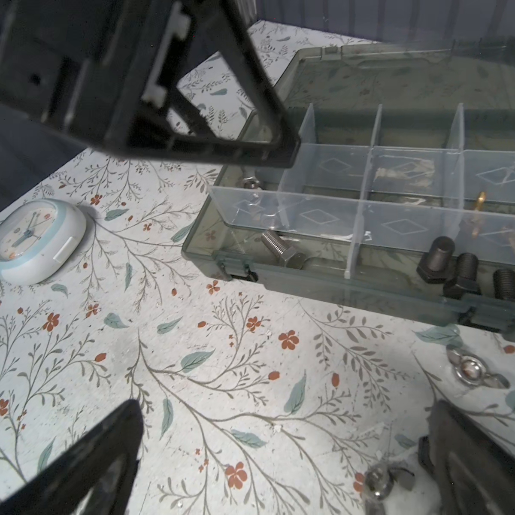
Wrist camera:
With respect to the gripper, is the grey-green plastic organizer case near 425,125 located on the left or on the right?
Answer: Right.
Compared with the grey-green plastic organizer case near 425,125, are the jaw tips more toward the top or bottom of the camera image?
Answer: Bottom.
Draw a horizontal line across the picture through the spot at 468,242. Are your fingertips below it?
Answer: Yes.
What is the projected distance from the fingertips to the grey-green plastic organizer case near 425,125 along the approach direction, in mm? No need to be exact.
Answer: 252 mm.
